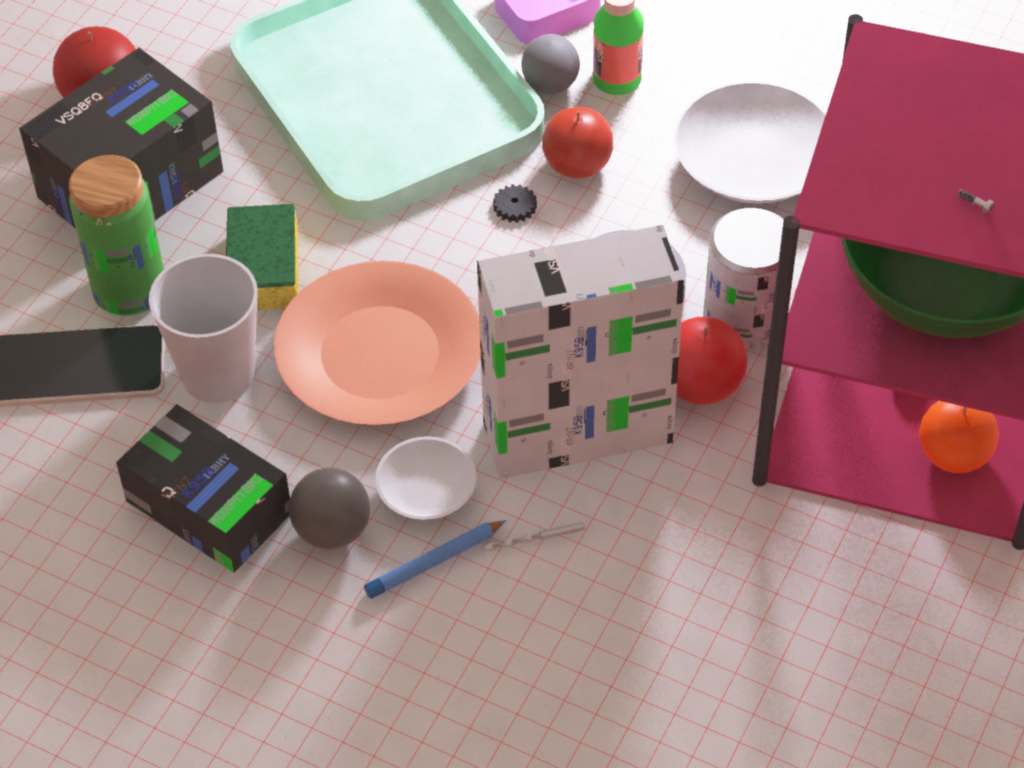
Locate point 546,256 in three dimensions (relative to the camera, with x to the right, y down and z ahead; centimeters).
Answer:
(2.7, -10.0, 180.4)

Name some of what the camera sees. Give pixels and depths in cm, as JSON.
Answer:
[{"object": "gear", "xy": [514, 203], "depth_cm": 211.6}, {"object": "sponge", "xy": [266, 250], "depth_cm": 204.9}]

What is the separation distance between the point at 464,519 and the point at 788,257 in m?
0.387

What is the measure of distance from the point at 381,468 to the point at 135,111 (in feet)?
1.376

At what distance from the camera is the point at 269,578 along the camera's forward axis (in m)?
1.882

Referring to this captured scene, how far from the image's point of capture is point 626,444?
1.944 meters

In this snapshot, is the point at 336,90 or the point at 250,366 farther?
the point at 336,90

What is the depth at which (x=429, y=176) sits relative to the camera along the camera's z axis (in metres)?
2.114

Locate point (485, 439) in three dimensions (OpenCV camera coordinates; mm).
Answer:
(-23, 47, 1965)

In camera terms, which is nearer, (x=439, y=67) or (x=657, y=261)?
(x=657, y=261)

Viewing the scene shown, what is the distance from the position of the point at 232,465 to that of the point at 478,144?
1.499 feet

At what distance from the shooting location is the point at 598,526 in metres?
1.909

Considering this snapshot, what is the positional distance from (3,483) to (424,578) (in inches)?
14.63

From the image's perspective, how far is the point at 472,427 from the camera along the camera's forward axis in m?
1.973

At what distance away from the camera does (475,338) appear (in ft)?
6.588

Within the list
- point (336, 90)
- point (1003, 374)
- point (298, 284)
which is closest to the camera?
point (1003, 374)

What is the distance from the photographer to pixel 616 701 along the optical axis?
1.808m

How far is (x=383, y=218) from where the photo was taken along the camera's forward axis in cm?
211.9
